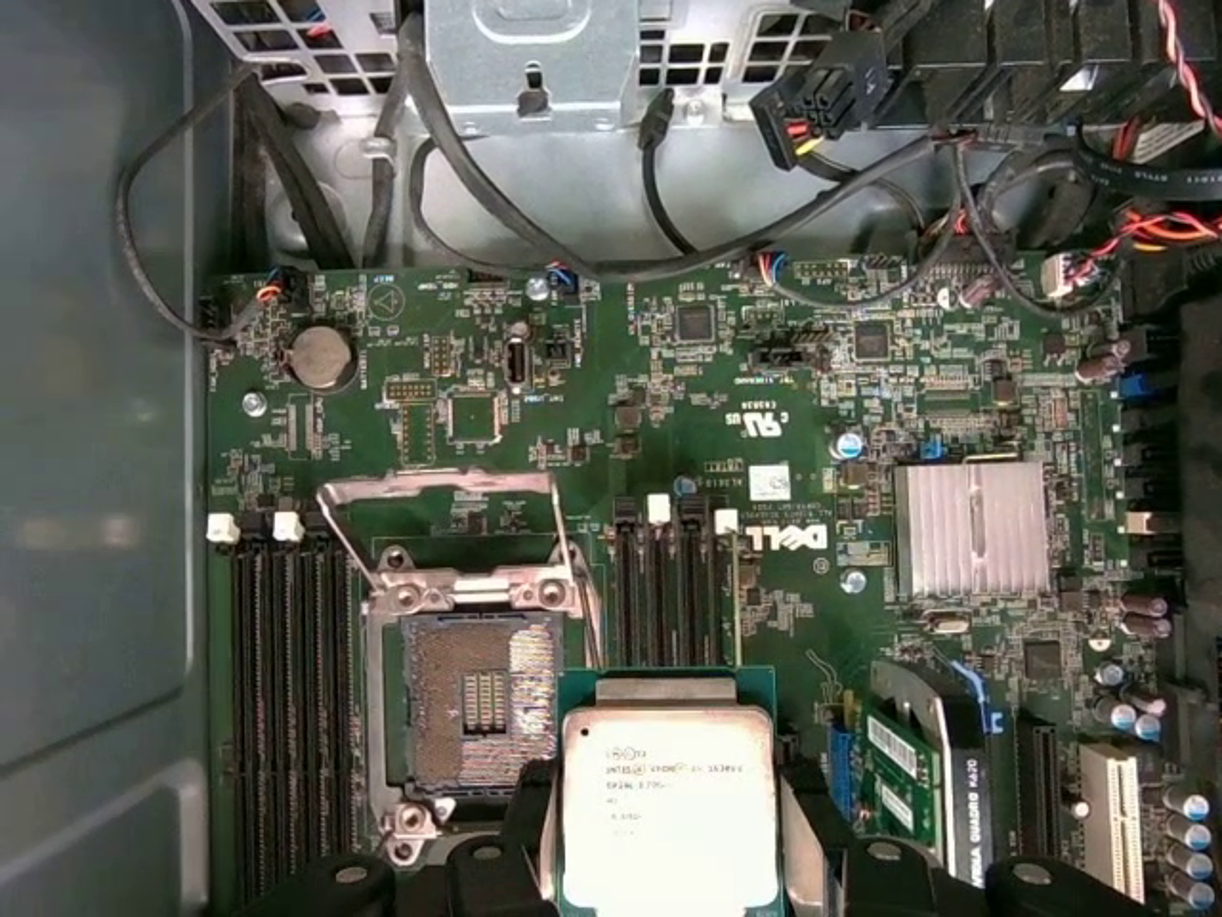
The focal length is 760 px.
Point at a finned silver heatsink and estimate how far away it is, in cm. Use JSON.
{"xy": [969, 520], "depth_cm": 23.4}
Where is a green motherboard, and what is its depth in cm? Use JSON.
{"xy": [736, 396], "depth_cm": 24.9}
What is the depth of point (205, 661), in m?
0.244
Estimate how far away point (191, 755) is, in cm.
23.8
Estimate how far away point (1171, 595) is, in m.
0.237
